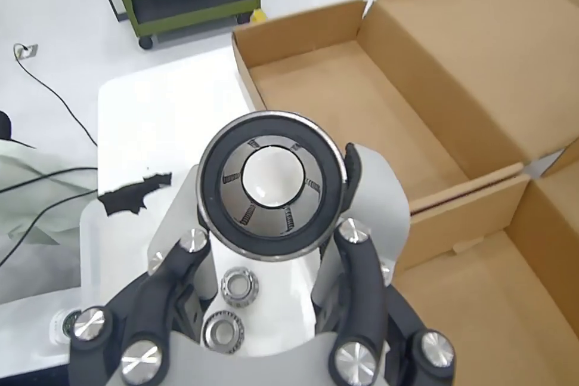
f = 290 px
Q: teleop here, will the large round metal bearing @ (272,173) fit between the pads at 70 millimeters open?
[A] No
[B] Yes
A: B
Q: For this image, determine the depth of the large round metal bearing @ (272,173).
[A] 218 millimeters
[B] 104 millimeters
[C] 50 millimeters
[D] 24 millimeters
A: B
